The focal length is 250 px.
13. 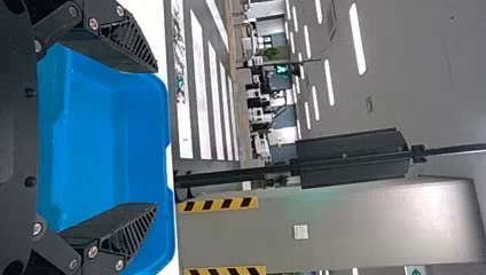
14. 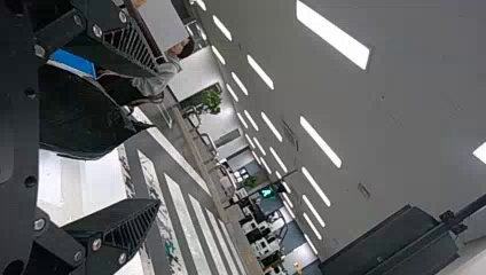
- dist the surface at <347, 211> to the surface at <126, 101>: 15.9 feet
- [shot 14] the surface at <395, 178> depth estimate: 10.3 feet
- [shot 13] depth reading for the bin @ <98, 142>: 1.3 feet
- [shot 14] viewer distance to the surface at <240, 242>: 22.3 feet
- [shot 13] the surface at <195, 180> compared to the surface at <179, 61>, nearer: the surface at <195, 180>
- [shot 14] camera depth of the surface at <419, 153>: 8.4 feet
